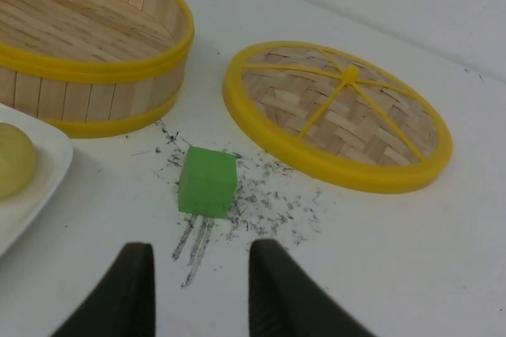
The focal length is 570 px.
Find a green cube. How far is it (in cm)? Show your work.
Position in the image: (209, 181)
Endpoints: (201, 215), (214, 151)
Apparent span = √((214 - 201)² + (215 - 151)²) = 65 px
Physical span ≈ 4.6 cm
Depth = focal length · physical span / apparent span = 570 · 4.6 / 65 = 40.3 cm
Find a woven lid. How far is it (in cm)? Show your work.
Position in the image: (334, 117)
Endpoints: (228, 69), (444, 166)
Apparent span = √((444 - 228)² + (166 - 69)²) = 237 px
Physical span ≈ 21.0 cm
Depth = focal length · physical span / apparent span = 570 · 21.0 / 237 = 50.5 cm
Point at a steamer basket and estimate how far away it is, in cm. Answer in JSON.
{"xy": [61, 29], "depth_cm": 51.6}
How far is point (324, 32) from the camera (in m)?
0.707
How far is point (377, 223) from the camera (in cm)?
44.0
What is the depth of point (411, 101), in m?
0.555
